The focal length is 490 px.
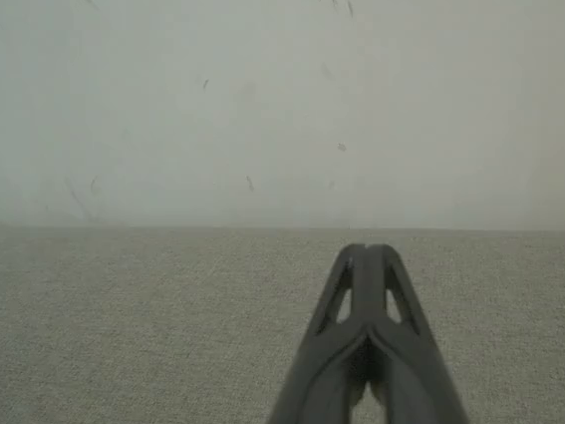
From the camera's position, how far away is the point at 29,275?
46.8 centimetres

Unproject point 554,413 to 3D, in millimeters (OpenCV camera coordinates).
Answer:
(143, 108, 245)

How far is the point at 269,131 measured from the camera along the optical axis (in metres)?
0.586

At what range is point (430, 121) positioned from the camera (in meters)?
0.517

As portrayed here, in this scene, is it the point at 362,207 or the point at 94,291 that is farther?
the point at 362,207

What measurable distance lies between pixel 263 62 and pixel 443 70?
0.196 metres

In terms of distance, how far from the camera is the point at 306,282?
0.391 m

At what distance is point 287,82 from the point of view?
21.63 inches

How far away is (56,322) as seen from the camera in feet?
1.283

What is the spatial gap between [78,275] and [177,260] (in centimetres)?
8.1

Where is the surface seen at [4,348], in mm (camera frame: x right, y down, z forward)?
(-187, 92, 372)

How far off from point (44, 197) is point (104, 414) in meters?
0.520

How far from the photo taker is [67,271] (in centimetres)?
46.4

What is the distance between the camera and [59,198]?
740 millimetres

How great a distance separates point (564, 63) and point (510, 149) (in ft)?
0.338

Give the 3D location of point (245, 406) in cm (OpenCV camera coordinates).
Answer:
(-2.0, 10.9, 28.8)

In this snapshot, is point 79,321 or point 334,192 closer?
point 79,321

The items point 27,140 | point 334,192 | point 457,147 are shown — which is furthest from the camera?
point 27,140

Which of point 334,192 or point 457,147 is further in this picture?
point 334,192

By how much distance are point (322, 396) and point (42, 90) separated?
0.682 m

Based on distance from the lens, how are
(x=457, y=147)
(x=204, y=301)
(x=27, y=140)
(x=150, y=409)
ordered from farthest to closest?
(x=27, y=140)
(x=457, y=147)
(x=204, y=301)
(x=150, y=409)

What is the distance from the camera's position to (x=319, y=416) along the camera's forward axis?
6.6 cm

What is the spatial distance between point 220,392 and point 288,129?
34.4cm
